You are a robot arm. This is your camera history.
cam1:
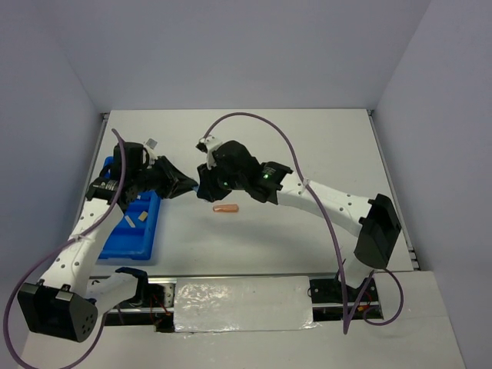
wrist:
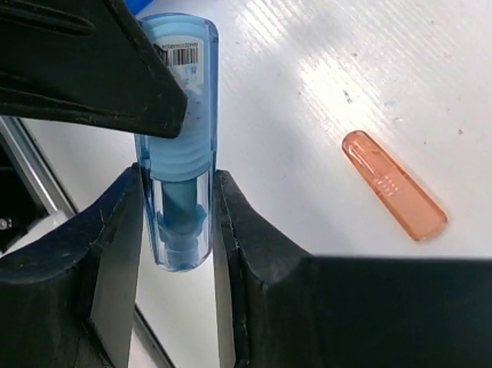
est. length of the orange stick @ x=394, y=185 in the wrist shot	8.7 cm.
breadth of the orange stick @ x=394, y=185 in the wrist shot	2.4 cm.
